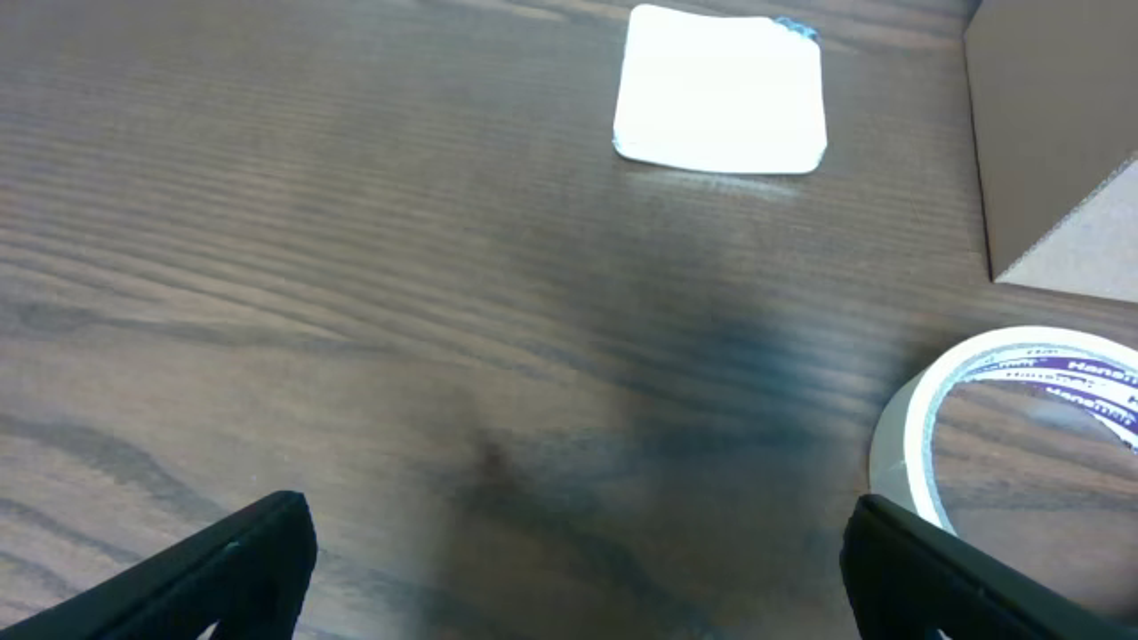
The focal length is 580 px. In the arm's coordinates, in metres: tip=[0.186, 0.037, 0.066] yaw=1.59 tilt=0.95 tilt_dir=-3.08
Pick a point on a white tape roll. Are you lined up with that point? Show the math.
White tape roll: at (1064, 361)
Spot straight below the gripper: (582, 568)
Offset right in the image ≈ 0.139 m
Offset up in the image ≈ 0.054 m
Image right, in the arm's axes = (cos(yaw), sin(yaw)) = (cos(1.59), sin(1.59)) = (-0.019, 1.000)
Image up, in the arm's axes = (-sin(yaw), cos(yaw)) = (-1.000, -0.019)
Move = offset right × image right + offset up × image up = 0.139 × (-0.019, 1.000) + 0.054 × (-1.000, -0.019) = (-0.057, 0.138) m
Goal = tip + move = (0.186, 0.037) + (-0.057, 0.138) = (0.129, 0.175) m
Length of the move = √((-0.057)² + 0.138²) = 0.149 m
Lined up (within 0.02 m)? 0.149 ≥ 0.02, so no
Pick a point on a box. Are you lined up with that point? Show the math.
Box: at (1049, 47)
Spot straight below the gripper: (582, 568)
Offset right in the image ≈ 0.157 m
Offset up in the image ≈ 0.159 m
Image right, in the arm's axes = (cos(yaw), sin(yaw)) = (cos(1.59), sin(1.59)) = (-0.019, 1.000)
Image up, in the arm's axes = (-sin(yaw), cos(yaw)) = (-1.000, -0.019)
Move = offset right × image right + offset up × image up = 0.157 × (-0.019, 1.000) + 0.159 × (-1.000, -0.019) = (-0.162, 0.154) m
Goal = tip + move = (0.186, 0.037) + (-0.162, 0.154) = (0.024, 0.191) m
Length of the move = √((-0.162)² + 0.154²) = 0.224 m
Lined up (within 0.02 m)? 0.224 ≥ 0.02, so no
